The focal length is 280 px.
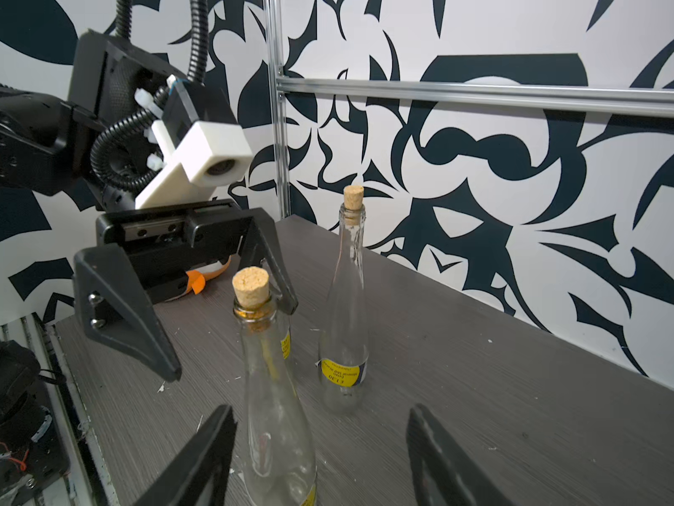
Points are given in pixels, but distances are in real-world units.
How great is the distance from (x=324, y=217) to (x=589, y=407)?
0.751 m

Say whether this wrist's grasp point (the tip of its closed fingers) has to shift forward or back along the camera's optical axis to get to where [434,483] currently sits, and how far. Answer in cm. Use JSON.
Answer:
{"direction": "back", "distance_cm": 3.2}

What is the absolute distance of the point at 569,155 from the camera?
512 millimetres

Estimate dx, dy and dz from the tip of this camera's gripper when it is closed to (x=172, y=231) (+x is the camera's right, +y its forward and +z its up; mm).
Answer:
(-116, 104, 66)

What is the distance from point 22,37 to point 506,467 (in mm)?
986

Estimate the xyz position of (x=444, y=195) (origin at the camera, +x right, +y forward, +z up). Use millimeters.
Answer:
(251, 679, 125)

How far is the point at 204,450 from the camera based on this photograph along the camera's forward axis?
6.9cm

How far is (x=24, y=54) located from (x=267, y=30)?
0.537 meters

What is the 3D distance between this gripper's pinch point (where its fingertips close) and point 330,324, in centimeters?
27.1

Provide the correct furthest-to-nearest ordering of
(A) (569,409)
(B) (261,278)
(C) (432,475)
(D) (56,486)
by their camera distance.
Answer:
(A) (569,409) → (D) (56,486) → (B) (261,278) → (C) (432,475)

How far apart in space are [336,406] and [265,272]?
0.307 metres

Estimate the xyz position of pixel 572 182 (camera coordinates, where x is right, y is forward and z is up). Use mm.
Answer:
(419, 523, 116)

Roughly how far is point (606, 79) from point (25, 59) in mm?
945

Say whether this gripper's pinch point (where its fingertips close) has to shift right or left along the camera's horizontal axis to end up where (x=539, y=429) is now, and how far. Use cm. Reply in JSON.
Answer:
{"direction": "right", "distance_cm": 30.8}

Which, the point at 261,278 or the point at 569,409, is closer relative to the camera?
the point at 261,278

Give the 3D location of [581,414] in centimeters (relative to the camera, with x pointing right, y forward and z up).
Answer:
(38.3, 45.9, -23.6)

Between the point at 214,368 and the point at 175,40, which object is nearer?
the point at 214,368

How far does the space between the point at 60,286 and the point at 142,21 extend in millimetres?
568

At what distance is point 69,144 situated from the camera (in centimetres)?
20.6

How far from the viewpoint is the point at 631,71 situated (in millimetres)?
423

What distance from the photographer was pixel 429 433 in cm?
7.7

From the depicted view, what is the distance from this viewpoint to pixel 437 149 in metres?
0.652

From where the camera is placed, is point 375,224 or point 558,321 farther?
point 375,224

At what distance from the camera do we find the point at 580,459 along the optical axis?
407mm

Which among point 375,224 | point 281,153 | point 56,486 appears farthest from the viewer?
point 281,153

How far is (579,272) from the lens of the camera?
56.1cm

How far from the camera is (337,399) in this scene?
41.2 centimetres
